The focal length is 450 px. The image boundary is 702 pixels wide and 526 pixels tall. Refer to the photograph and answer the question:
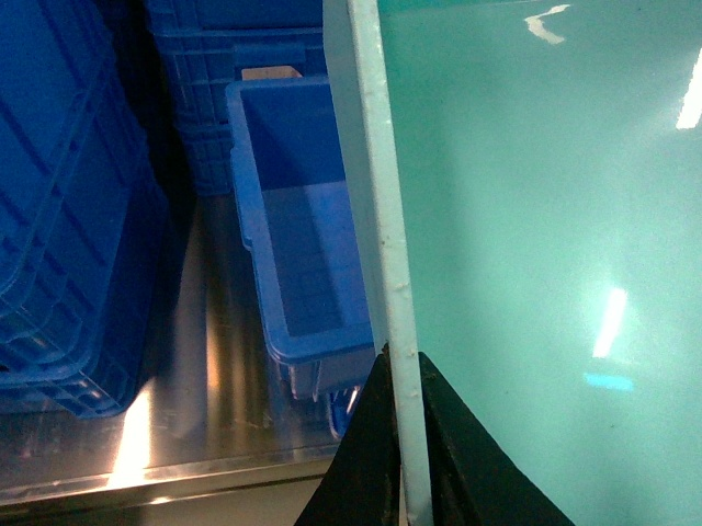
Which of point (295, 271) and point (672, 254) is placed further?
point (295, 271)

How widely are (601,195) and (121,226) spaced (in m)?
0.580

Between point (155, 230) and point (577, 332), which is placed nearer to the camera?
point (577, 332)

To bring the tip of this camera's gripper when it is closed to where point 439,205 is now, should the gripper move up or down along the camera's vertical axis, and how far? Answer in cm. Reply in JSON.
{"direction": "up", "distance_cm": 4.8}

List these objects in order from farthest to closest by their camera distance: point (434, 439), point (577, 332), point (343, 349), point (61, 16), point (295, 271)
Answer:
point (295, 271), point (61, 16), point (343, 349), point (577, 332), point (434, 439)

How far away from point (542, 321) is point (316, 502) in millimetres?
134

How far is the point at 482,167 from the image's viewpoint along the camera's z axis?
6.77 inches

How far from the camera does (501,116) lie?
17.4cm

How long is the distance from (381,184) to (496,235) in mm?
116

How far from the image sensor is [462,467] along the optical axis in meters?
0.067

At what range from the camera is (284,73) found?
2.173ft

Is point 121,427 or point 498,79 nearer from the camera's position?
point 498,79

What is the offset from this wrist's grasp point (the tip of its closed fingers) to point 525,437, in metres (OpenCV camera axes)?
(0.053, 0.039, 0.064)

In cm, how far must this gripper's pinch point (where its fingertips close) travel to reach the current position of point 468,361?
7.3

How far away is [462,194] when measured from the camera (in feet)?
0.559

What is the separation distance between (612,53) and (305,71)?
0.564 meters

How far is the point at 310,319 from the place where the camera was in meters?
0.568

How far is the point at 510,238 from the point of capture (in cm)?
17.2

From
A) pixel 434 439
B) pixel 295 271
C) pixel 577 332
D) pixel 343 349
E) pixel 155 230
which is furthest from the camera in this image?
pixel 155 230

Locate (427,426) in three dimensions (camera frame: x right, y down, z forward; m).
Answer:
(0.012, 0.027, 0.079)

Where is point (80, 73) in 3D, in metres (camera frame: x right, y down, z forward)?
(-0.301, -0.216, 0.476)

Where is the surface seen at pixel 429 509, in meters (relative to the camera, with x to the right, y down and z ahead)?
(0.012, 0.041, 0.076)

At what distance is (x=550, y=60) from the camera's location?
0.178 metres

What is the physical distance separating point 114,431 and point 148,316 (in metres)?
0.177

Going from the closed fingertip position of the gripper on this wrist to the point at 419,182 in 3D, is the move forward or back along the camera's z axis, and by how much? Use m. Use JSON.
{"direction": "forward", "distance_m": 0.068}

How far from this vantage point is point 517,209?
17.3 cm

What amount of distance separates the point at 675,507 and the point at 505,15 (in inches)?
7.95
